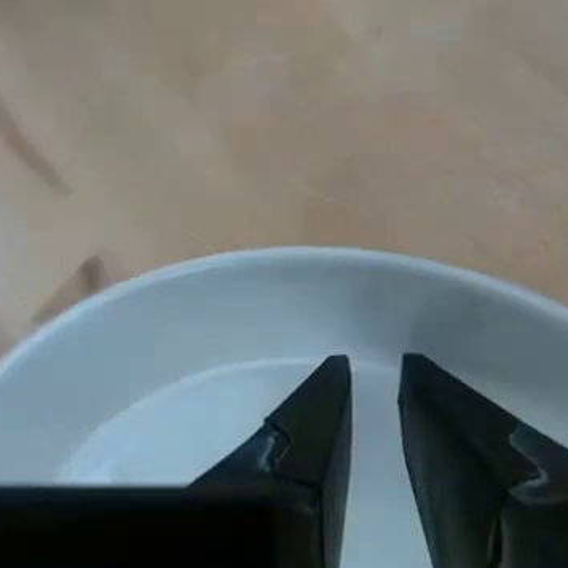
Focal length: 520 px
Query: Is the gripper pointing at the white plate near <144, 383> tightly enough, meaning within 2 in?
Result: no
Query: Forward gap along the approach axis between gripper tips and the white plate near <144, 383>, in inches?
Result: Roughly 1.0 in.
